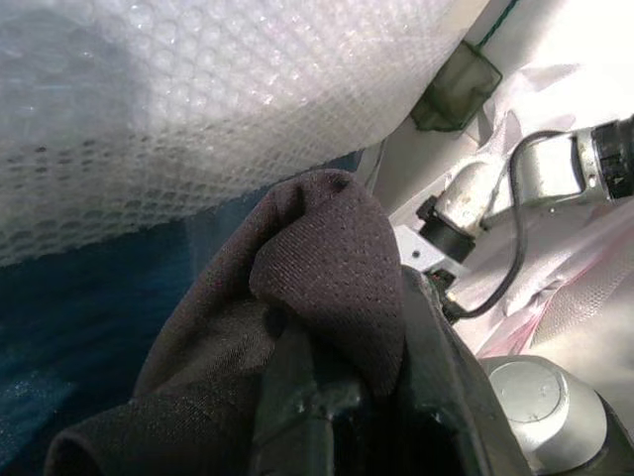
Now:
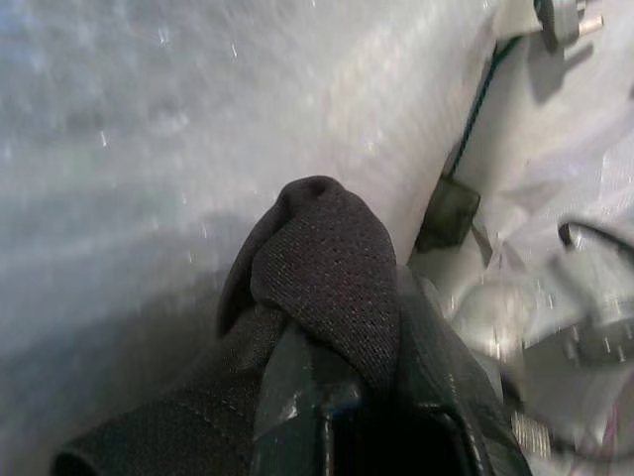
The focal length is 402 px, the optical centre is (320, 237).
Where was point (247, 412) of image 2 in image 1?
on the gripper
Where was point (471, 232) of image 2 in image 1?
[476, 118]
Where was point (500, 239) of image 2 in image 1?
[506, 129]
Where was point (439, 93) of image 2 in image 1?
out of view
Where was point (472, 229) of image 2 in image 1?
[479, 115]
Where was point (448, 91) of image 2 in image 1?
out of view
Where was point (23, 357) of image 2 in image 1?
out of view
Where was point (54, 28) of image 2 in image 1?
out of view
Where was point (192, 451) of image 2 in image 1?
on the gripper
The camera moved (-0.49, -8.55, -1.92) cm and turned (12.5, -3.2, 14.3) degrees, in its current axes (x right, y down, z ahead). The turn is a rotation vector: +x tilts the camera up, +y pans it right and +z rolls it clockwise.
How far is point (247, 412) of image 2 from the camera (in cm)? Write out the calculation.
Same point in image 1: it moves with the camera, so can't triangulate
Estimated depth ≈ 6.7 cm
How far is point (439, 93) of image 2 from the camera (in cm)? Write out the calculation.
Same point in image 1: out of view, so can't triangulate
Estimated depth ≈ 23.4 cm
